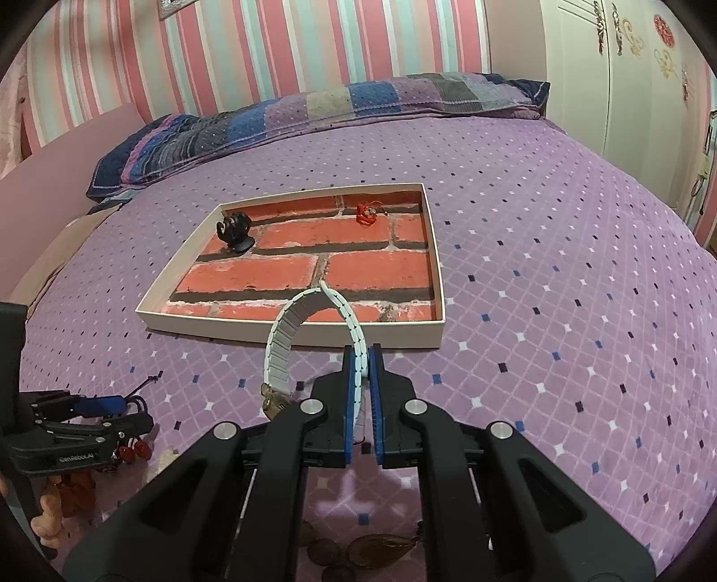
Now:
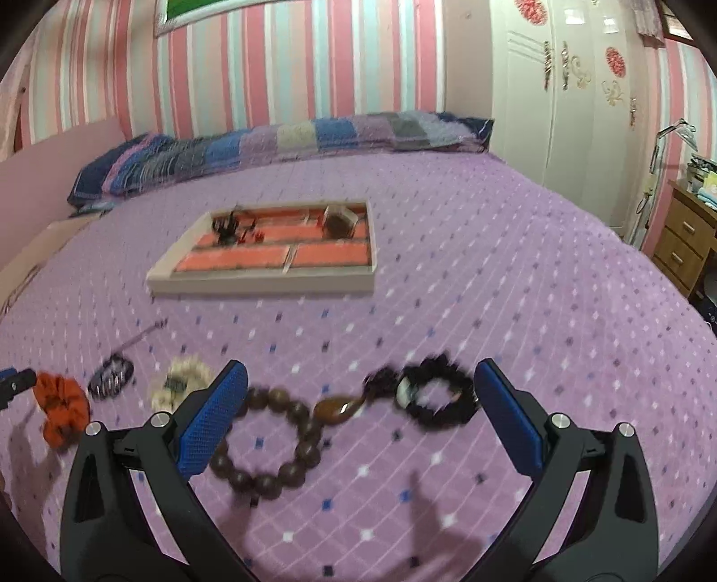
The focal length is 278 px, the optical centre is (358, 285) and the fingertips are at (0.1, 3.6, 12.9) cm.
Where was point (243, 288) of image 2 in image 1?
[252, 334]
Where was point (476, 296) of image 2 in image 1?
[578, 348]
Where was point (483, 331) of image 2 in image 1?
[589, 415]
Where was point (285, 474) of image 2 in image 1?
out of view
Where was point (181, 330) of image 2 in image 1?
[177, 389]
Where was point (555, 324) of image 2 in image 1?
[659, 393]
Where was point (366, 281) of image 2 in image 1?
[431, 333]
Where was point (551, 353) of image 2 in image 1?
[652, 442]
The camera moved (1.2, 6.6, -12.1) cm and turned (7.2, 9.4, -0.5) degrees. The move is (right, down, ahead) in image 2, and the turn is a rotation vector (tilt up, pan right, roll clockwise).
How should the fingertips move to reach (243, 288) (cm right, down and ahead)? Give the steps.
In image 1: (252, 334)
Lens distortion: small
Corrected for the turn = (252, 334) rotated by (-7.2, -9.4, 0.5) degrees = (190, 376)
Disparity in y = 376 - 288 = 88 px
Pixels from centre = 376 - 285 = 91 px
Depth = (focal length * move down - pixels from centre * move ahead) / disparity = (278 * 6.6 - 91 * (-12.1)) / 88 = (1834.8 - (-1101.1)) / 88 = 2935.9 / 88 = 33.4 cm
Right of the camera ≈ -14.7 cm
Down from the camera ≈ 0.5 cm
From the fingertips = (right, down, depth) - fingertips = (-14.7, 0.5, 33.4) - (0.1, 3.6, 12.9) = (-14.8, -3.1, 20.5) cm
Is that point where the fingertips would close? no
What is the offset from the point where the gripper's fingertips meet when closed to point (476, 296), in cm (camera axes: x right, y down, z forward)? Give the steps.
In image 1: (578, 348)
Lens distortion: too large to triangulate
Depth by eye ≈ 31.5 cm
Right of the camera ≈ 14.3 cm
Down from the camera ≈ 1.4 cm
From the fingertips = (right, down, depth) - fingertips = (14.3, 1.4, 31.5) - (0.1, 3.6, 12.9) = (14.2, -2.2, 18.6) cm
Is that point where the fingertips would close? no
